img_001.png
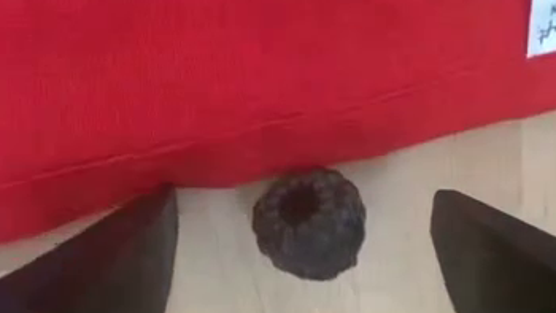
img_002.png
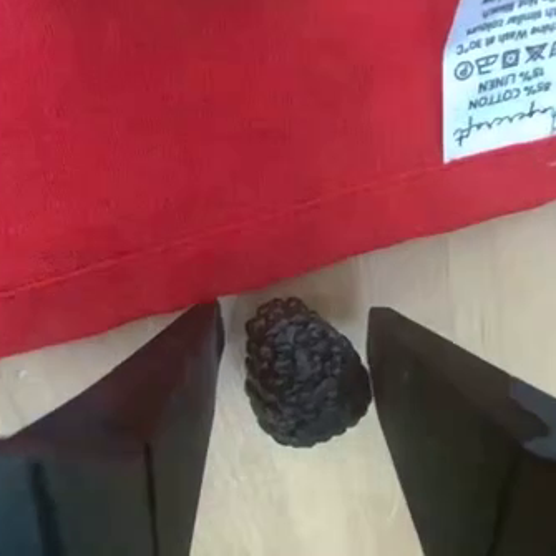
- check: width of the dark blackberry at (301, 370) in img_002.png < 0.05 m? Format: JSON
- {"answer": true}
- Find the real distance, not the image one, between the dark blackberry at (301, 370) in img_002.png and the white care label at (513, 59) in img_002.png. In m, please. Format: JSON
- {"answer_m": 0.066}
